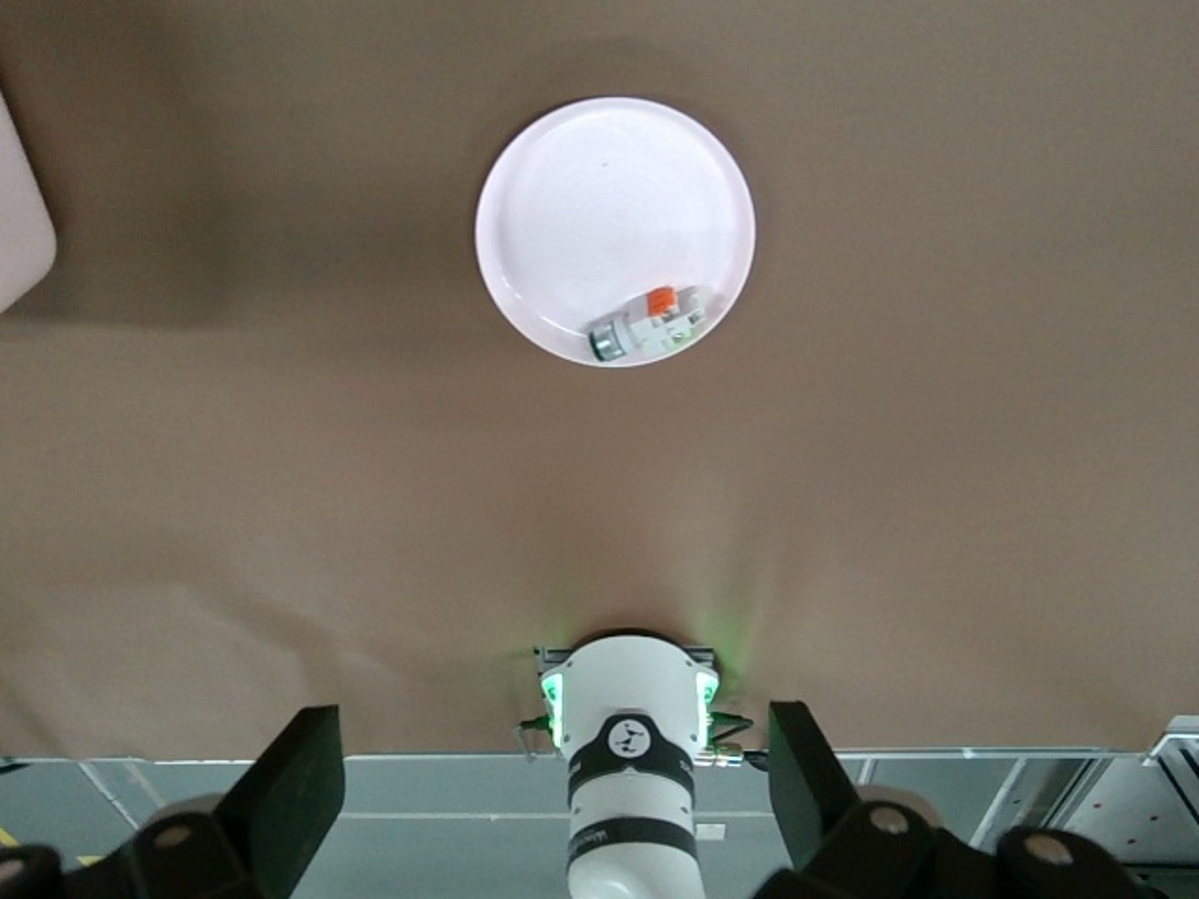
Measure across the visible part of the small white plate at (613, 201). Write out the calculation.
Physical size: about 18.5 cm
Edge pixels: (476, 232), (754, 232)
Size in pixels = 754 - 476 = 278 px
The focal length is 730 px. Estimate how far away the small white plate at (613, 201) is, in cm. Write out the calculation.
Distance from the camera = focal length * physical size / size in pixels = 730 * 18.5 / 278 = 48.6 cm
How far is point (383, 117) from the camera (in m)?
0.451
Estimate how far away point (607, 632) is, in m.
0.748
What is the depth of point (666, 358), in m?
0.554
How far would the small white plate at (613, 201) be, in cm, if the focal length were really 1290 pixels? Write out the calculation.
Distance from the camera = focal length * physical size / size in pixels = 1290 * 18.5 / 278 = 85.8 cm
